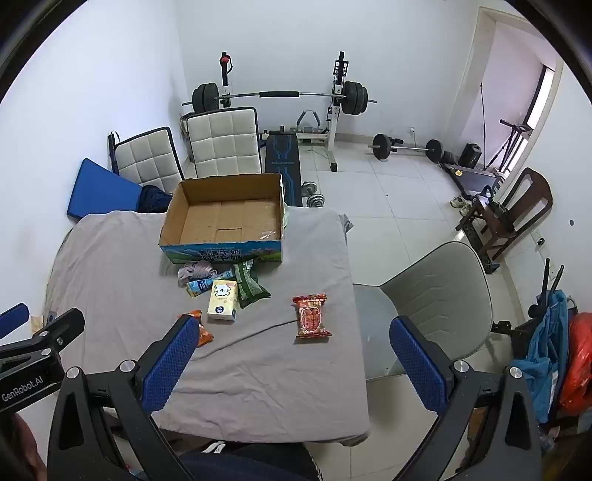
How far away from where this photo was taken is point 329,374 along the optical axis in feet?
1.52

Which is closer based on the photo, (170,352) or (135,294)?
(170,352)

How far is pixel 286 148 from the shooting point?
1.86 m

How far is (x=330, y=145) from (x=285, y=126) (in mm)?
500

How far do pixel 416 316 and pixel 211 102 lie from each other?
6.635ft

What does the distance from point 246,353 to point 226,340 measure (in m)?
0.06

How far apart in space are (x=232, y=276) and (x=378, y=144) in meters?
2.18

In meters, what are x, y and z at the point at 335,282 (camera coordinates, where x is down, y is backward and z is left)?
(0.089, -0.597, -0.105)

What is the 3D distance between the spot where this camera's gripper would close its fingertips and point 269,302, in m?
0.45

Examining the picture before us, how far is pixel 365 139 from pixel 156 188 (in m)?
2.18

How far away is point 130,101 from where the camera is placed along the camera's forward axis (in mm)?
928

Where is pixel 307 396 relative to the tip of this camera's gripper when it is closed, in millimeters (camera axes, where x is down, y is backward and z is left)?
(289, -302, -25)

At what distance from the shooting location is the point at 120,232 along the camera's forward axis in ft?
2.14

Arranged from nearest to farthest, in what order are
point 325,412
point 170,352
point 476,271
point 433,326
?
1. point 170,352
2. point 325,412
3. point 476,271
4. point 433,326

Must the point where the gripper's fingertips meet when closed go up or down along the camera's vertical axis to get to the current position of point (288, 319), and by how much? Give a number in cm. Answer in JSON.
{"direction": "down", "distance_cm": 13.4}

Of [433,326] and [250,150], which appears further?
[250,150]

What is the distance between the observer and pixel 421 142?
226.9 cm

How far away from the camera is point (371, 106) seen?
1.96 meters

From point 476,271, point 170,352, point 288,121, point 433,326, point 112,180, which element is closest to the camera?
point 170,352

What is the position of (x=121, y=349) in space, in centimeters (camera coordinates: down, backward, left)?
(27.3, -43.9, 47.2)

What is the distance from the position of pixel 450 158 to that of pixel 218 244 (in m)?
2.89

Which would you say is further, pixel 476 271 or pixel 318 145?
pixel 318 145

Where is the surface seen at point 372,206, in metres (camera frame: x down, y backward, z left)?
(-0.351, -1.787, -0.629)

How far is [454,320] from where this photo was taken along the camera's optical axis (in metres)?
0.54

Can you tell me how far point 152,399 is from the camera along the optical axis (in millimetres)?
62

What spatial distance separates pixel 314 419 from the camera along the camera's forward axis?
15.81 inches

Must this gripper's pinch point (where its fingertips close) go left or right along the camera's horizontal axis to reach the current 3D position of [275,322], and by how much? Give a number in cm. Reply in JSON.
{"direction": "left", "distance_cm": 5.0}
